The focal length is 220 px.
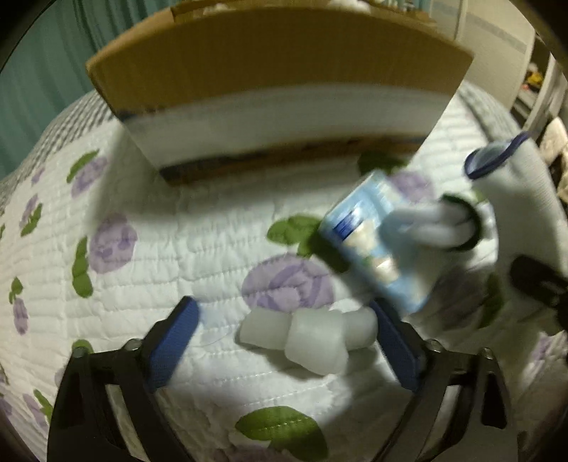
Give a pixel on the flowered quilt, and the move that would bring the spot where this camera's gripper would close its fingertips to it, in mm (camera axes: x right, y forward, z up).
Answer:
[149,284], offset (-76, -22, 8)

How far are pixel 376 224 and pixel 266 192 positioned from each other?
0.07m

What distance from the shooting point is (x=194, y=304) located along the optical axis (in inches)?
4.02

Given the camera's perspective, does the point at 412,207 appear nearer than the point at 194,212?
Yes

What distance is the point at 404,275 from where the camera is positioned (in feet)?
0.33

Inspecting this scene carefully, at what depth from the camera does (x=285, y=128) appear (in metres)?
0.11

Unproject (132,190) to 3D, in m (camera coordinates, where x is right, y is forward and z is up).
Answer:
(-0.111, 0.133, 0.036)

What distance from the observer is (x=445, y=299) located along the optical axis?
107 millimetres

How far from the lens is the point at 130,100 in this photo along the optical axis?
0.07 meters

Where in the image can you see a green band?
(444, 224)

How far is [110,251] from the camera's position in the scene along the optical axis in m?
0.11

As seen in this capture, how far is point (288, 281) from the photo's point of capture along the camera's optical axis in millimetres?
116

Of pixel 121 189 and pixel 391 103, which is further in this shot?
pixel 121 189

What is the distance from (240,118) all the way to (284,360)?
0.12 metres

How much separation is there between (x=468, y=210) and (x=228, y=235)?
0.466 ft

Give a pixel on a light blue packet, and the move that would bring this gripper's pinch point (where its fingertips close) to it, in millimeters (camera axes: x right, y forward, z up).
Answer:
(376, 245), offset (49, -25, 31)

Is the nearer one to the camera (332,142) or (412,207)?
(412,207)

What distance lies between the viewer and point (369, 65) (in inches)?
3.02

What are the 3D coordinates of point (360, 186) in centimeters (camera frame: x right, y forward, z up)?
(4.6, 11.9, 3.1)

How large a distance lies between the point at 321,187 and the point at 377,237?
53 millimetres
